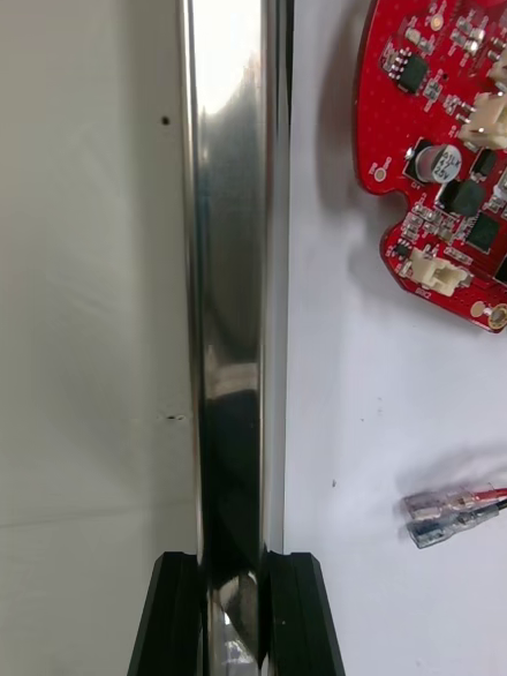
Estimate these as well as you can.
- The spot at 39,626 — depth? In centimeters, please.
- 12 centimeters
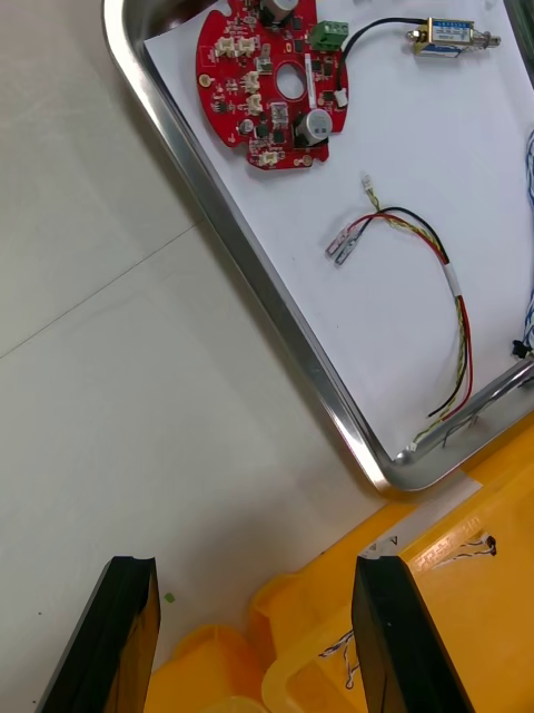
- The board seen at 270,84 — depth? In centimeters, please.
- 24 centimeters
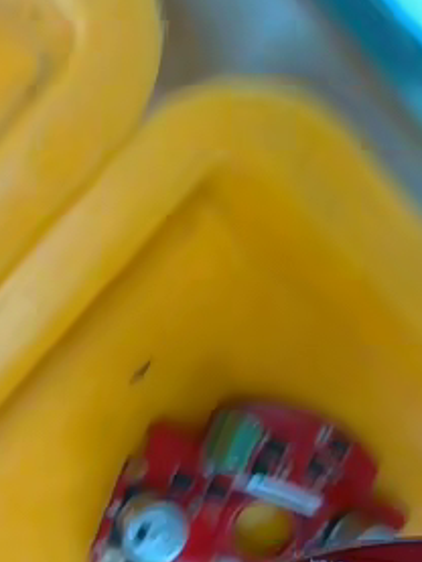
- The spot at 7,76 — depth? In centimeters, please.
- 20 centimeters
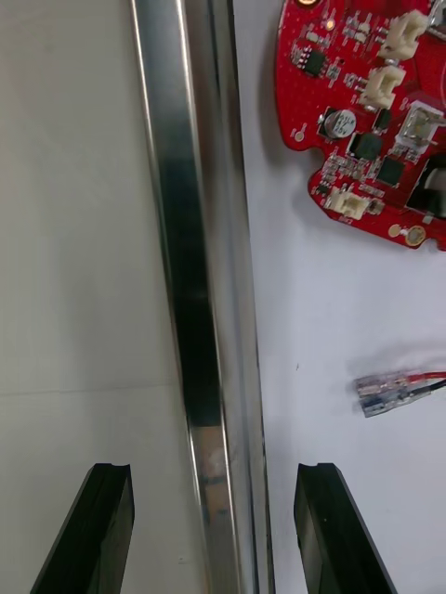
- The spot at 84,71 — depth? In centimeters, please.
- 10 centimeters
